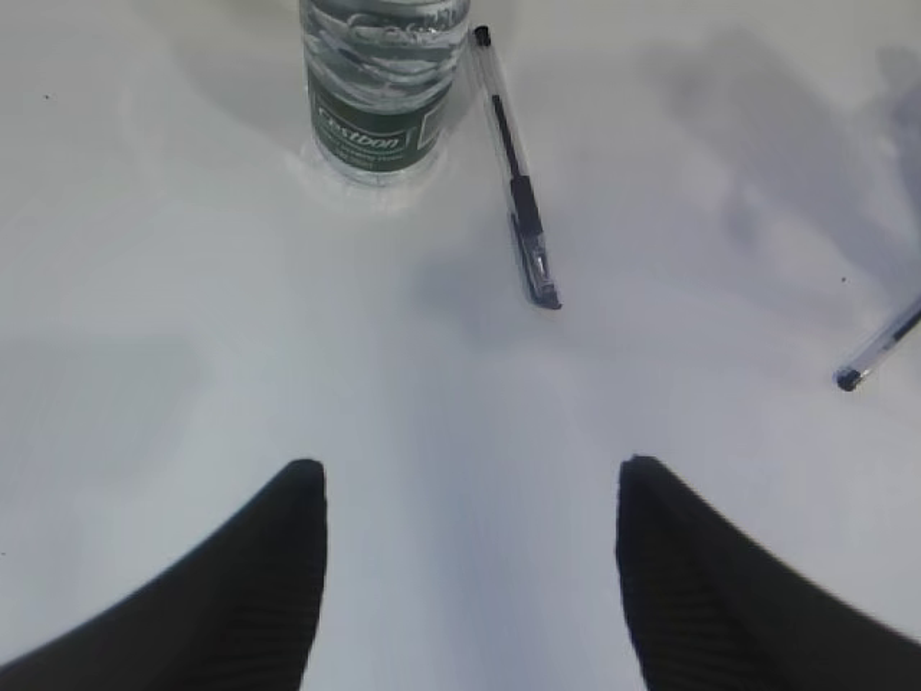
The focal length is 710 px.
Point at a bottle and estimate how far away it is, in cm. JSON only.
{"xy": [382, 58], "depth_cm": 24.1}
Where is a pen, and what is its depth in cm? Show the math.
Position in the image: (523, 205)
Edges: (478, 28), (548, 309)
Span in the image = √((548 - 478)² + (309 - 28)²) = 290 px
True span ≈ 15.1 cm
Depth = focal length × true span / span in the image = 710 × 15.1 / 290 = 37.0 cm
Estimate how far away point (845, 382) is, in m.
0.358
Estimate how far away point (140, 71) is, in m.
0.338
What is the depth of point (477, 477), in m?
0.321
